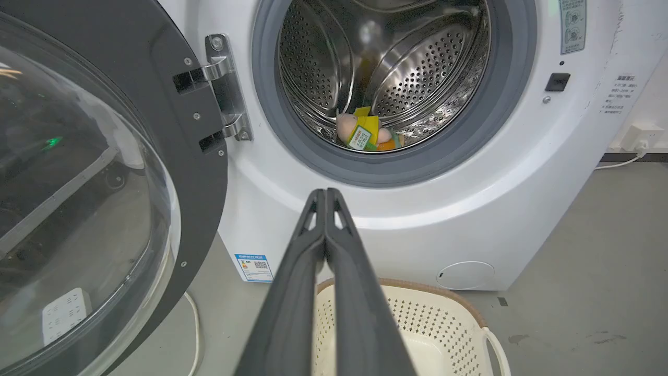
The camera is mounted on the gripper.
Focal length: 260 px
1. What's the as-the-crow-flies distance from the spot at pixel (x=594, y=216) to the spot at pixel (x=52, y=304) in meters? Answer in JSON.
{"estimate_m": 1.182}
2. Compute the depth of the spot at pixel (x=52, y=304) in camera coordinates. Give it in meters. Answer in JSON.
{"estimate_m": 0.246}
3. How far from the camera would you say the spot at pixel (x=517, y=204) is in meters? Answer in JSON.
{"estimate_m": 0.388}
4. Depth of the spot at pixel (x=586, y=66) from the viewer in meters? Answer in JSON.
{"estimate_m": 0.275}
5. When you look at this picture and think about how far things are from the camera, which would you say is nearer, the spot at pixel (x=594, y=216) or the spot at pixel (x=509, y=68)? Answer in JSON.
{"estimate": "spot at pixel (x=509, y=68)"}
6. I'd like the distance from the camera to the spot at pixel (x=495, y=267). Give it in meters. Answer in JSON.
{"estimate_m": 0.494}
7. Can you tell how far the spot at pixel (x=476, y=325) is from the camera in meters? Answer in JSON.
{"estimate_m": 0.399}
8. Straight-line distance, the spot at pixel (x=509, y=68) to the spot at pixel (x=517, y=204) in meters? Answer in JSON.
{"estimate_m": 0.213}
